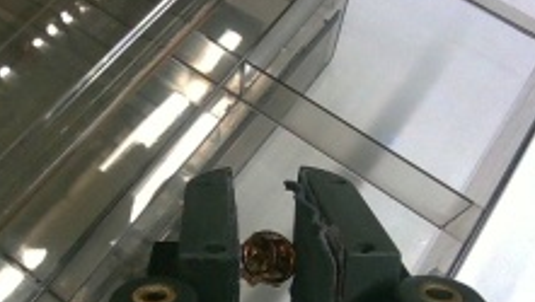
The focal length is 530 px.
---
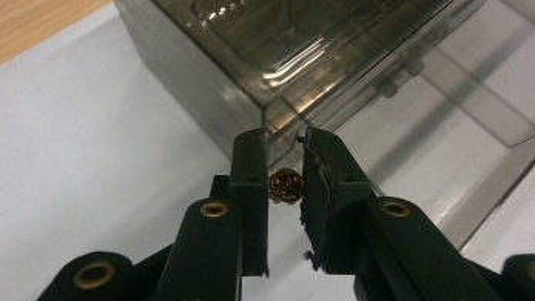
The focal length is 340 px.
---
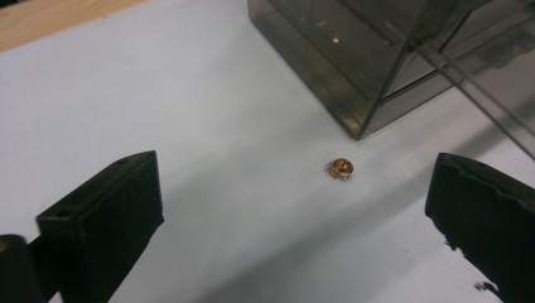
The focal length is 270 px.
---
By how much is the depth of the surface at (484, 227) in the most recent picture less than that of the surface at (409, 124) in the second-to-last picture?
6.4 in

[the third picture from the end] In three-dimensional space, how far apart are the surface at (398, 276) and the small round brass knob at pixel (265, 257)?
1.0 in

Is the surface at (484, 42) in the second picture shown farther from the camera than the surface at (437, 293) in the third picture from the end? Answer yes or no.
yes

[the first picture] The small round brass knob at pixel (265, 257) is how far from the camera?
3.7 in

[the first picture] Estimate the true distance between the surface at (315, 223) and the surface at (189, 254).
0.9 in

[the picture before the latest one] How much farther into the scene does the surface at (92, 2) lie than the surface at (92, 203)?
3.5 in

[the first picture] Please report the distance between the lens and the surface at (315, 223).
3.4 in

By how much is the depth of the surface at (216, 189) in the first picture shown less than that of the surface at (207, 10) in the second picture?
1.3 in

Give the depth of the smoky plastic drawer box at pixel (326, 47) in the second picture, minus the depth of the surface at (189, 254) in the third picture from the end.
2.0 in

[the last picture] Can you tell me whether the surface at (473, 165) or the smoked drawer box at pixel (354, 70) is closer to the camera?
the surface at (473, 165)

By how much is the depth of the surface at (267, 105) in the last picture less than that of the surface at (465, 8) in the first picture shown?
3.4 in

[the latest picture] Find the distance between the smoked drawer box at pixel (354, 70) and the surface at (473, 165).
2.9 in

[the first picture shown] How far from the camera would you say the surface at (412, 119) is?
9.3 in

